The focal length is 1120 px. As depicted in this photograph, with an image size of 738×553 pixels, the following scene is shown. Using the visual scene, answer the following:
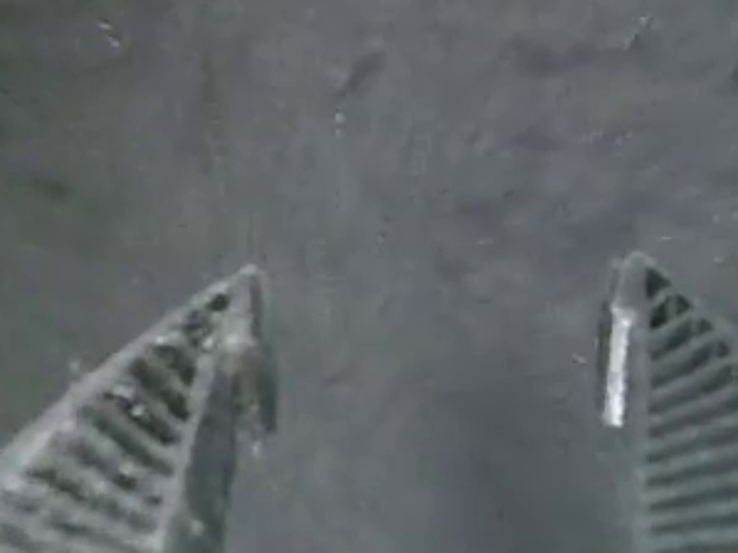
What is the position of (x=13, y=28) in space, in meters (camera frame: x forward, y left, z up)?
(0.178, 0.057, 0.040)

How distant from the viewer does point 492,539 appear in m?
0.176

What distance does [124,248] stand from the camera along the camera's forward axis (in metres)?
0.176

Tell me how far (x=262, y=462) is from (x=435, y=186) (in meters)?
0.051

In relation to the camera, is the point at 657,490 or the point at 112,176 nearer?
the point at 657,490

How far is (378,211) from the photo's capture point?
0.588ft

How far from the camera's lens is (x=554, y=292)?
18.0 centimetres

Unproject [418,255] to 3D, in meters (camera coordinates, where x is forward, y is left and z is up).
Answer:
(0.179, -0.008, 0.003)

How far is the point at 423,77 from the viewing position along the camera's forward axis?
18.2cm

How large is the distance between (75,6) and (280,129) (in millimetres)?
39

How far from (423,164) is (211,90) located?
36 millimetres

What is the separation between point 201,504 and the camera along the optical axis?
10.5 centimetres

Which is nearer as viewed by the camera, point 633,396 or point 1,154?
point 633,396

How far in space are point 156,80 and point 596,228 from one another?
7.5 centimetres

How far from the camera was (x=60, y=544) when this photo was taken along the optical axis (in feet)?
0.303

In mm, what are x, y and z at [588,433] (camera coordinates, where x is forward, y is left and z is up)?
(179, -34, -24)

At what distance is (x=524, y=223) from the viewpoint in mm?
181

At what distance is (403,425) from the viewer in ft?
0.580

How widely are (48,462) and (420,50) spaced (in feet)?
0.344

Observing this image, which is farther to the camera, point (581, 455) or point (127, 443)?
point (581, 455)

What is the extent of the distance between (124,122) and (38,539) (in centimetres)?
9.7
